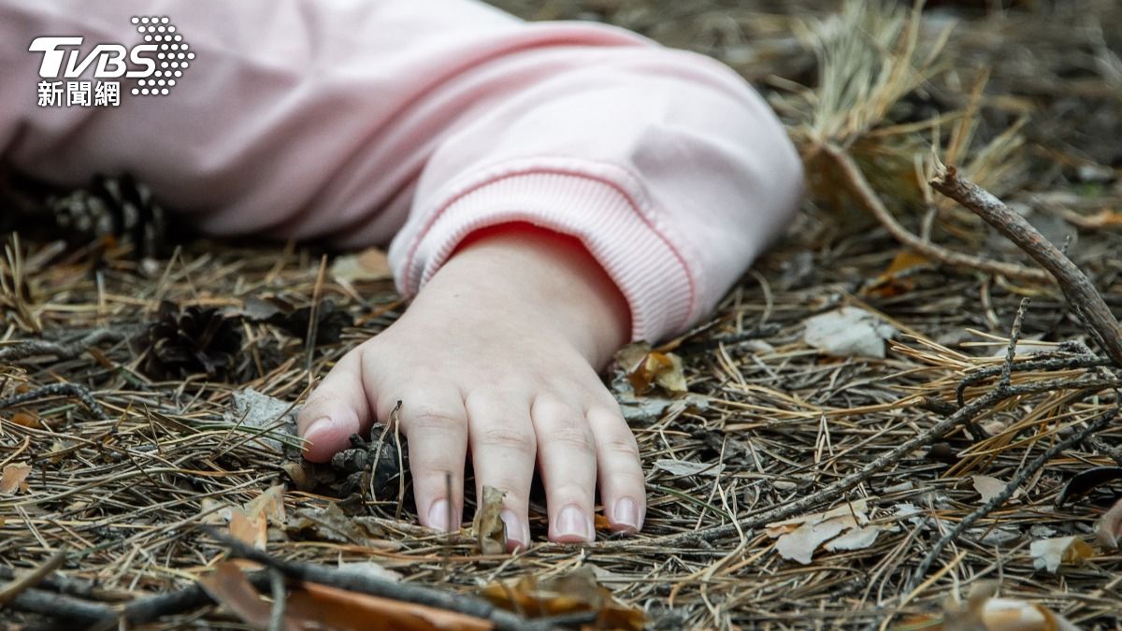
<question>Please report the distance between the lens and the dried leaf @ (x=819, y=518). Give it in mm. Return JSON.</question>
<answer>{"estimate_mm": 428}</answer>
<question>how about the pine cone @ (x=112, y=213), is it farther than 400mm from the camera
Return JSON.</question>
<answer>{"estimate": true}</answer>
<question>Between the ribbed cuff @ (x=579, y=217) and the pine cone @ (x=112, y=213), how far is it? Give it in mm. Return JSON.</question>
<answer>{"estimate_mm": 181}</answer>
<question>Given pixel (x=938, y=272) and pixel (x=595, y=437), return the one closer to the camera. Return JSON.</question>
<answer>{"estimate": "pixel (x=595, y=437)"}</answer>
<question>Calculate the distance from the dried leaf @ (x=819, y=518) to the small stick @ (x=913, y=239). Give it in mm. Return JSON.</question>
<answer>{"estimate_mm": 174}</answer>
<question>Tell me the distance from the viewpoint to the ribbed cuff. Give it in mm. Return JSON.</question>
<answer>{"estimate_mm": 528}</answer>
